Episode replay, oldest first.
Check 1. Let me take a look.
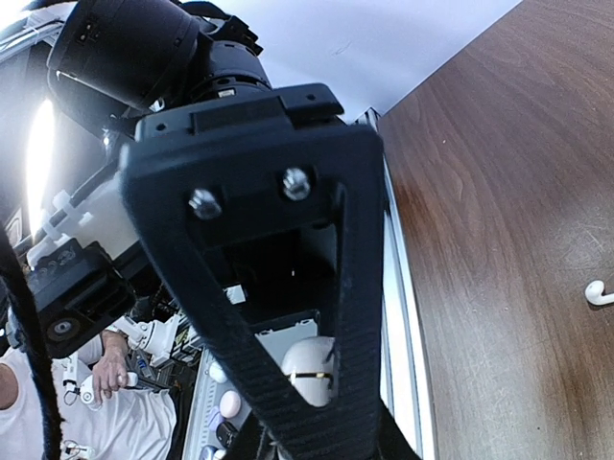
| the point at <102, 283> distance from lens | 4.1 inches |
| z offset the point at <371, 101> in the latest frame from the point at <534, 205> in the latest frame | 15.2 inches |
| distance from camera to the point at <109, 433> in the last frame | 24.0 inches |
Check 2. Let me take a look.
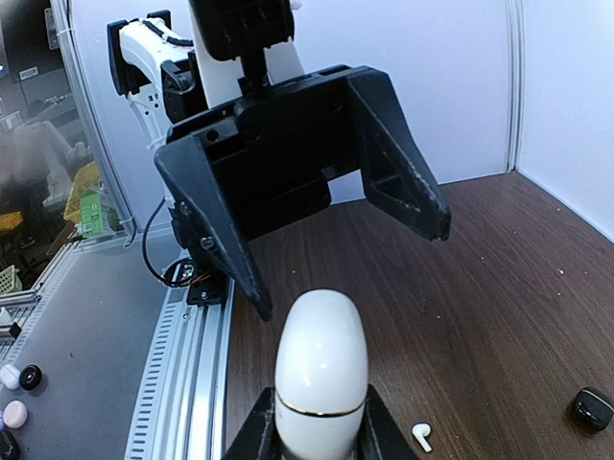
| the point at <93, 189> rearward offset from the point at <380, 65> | 4.9 inches |
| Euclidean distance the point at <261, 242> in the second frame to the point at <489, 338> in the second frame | 17.4 inches |
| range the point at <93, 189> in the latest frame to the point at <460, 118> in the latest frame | 38.4 inches |
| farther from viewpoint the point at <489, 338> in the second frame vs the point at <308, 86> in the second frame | the point at <489, 338> in the second frame |
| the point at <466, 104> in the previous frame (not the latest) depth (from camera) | 16.6 inches |
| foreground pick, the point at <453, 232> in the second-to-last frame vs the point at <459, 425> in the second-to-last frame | the point at <459, 425> in the second-to-last frame |
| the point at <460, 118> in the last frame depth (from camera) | 27.8 inches |
